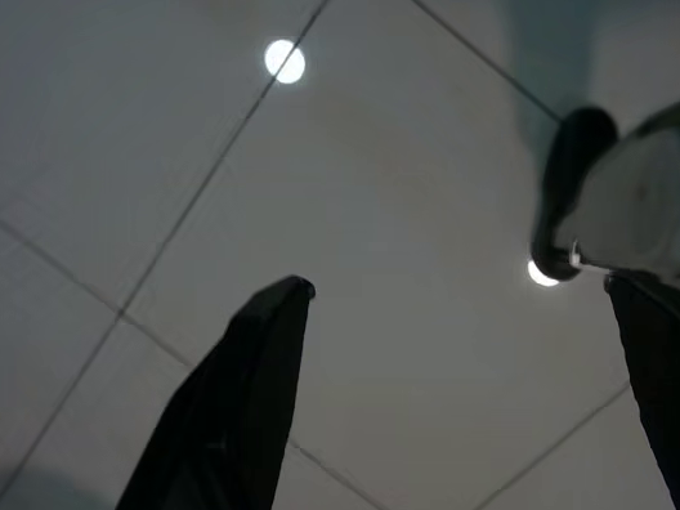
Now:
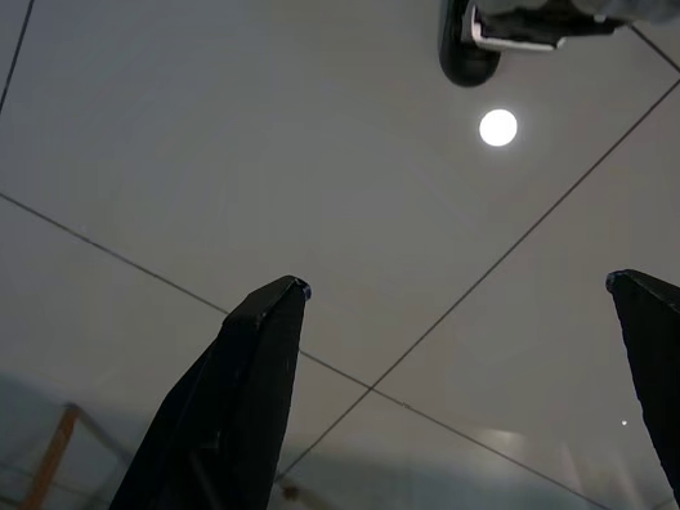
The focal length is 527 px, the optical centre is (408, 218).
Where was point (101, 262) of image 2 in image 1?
hidden
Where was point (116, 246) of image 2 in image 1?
hidden
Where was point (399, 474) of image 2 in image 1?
out of view
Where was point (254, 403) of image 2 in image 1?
on the gripper
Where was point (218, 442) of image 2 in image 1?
on the gripper
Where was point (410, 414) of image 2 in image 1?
out of view
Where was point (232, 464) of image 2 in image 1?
on the gripper
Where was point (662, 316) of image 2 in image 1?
on the gripper
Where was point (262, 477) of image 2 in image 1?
on the gripper
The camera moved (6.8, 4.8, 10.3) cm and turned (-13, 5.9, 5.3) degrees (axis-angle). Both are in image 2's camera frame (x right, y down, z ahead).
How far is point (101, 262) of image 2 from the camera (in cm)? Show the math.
Same point in image 1: hidden, so can't triangulate
Depth by eye ≈ 67.8 cm
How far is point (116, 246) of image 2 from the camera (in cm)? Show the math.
Same point in image 1: hidden, so can't triangulate
Depth by eye ≈ 66.4 cm
